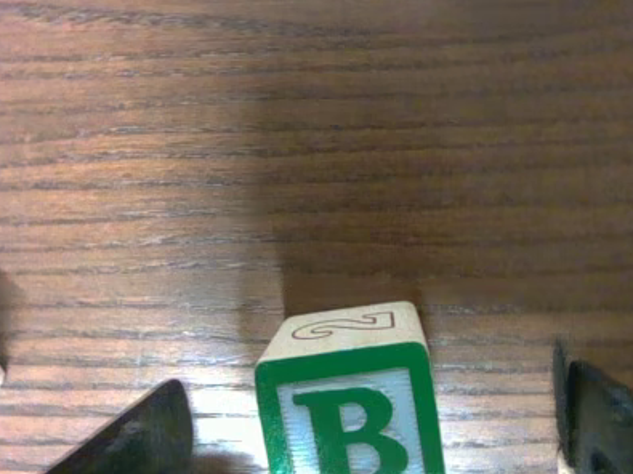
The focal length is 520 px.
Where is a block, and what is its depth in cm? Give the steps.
Position in the image: (343, 367)
Edge pixels: (262, 423), (435, 400)
Span in pixels = sqrt((435 - 262)^2 + (423 - 400)^2) = 175 px
Physical span: about 3.0 cm
Depth = focal length * physical span / span in pixels = 520 * 3.0 / 175 = 8.9 cm
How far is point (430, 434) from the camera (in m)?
0.090
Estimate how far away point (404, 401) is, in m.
0.089
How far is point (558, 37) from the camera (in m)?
0.112
